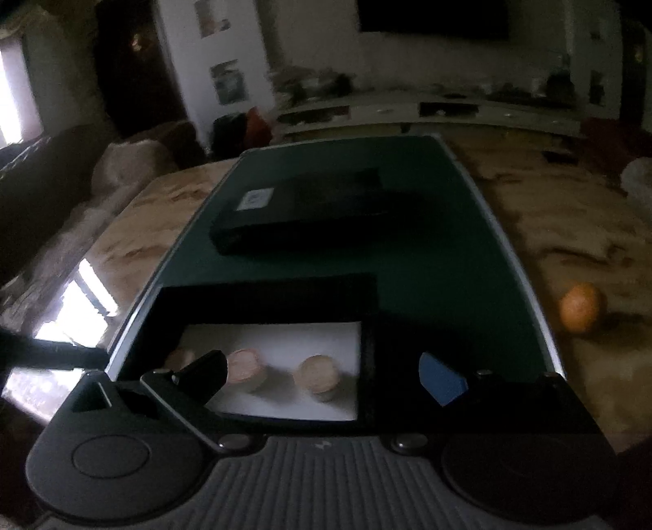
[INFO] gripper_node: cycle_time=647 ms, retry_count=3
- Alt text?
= Gripper over boxes on a table
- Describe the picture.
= A dim living room is seen from a gripper's camera, with a table in front holding a dark green board, black boxes and a round orange fruit.
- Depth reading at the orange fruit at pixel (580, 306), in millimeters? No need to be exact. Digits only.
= 244
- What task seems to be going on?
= The gripper seems to be handling small round items in or near an open black box.
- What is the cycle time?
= 647 ms
